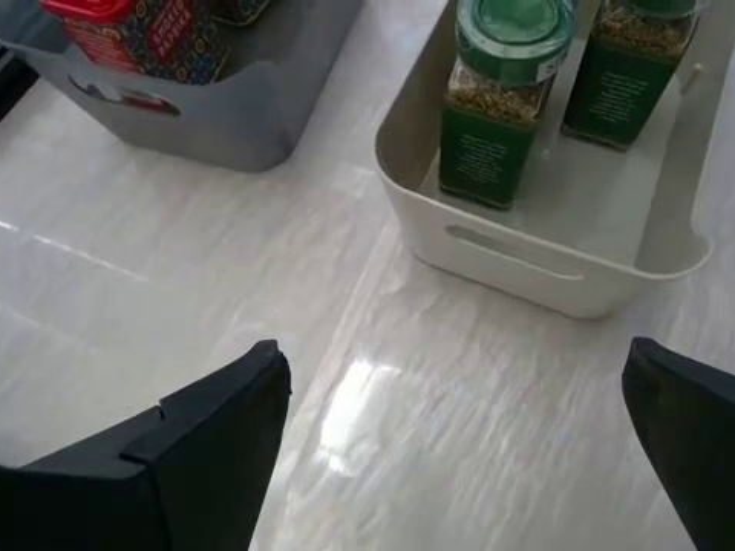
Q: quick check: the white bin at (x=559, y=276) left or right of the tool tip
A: I'm going with right.
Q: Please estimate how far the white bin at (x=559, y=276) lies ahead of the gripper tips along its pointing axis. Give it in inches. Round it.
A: Still 4 in.
